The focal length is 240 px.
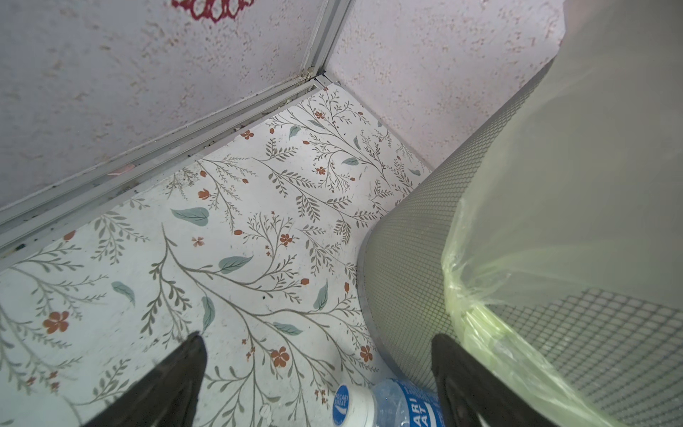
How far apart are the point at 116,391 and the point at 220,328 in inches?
2.81

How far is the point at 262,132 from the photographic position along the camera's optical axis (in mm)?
328

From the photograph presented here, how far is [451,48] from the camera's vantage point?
37.9 centimetres

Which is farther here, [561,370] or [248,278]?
[248,278]

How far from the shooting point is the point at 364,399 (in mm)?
182

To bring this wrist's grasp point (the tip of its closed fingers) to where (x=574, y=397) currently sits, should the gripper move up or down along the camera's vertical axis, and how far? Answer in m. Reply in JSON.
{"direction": "down", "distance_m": 0.031}

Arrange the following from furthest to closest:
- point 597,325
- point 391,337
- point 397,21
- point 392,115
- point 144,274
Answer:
point 392,115, point 397,21, point 391,337, point 144,274, point 597,325

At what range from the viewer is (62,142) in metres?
0.223

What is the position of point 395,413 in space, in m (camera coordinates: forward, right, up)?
(0.181, 0.053, -0.144)

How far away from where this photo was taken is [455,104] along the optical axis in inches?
16.62

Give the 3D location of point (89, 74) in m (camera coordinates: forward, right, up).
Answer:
(0.211, -0.209, 0.114)

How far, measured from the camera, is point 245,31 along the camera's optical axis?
31.6 cm

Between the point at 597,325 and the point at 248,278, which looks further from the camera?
the point at 248,278

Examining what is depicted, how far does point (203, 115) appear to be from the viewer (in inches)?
13.76

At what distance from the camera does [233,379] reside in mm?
193

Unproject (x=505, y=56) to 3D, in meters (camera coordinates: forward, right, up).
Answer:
(0.352, 0.267, 0.215)

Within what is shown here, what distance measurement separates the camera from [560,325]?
11.1 cm

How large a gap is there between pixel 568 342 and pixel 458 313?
0.045m

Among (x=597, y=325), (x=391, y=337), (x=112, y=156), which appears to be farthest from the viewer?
(x=112, y=156)

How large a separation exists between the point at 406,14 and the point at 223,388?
0.521 meters

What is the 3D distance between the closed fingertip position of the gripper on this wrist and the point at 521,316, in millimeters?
103

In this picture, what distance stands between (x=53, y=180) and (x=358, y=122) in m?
0.389

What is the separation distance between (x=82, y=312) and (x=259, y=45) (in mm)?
356

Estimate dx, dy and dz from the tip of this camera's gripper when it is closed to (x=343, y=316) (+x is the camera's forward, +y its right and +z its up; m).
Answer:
(0.158, 0.019, -0.054)

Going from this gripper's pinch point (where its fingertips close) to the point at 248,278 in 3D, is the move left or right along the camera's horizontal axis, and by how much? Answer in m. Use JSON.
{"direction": "left", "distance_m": 0.075}

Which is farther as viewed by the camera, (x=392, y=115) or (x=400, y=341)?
(x=392, y=115)

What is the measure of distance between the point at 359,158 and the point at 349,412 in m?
0.304
